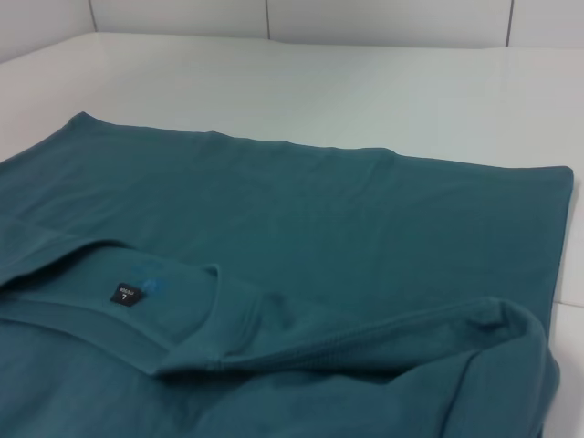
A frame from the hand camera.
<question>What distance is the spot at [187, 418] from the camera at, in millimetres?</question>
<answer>272</answer>
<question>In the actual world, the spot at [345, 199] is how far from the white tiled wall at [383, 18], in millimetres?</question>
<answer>509</answer>
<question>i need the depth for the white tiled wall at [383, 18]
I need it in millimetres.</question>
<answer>868</answer>
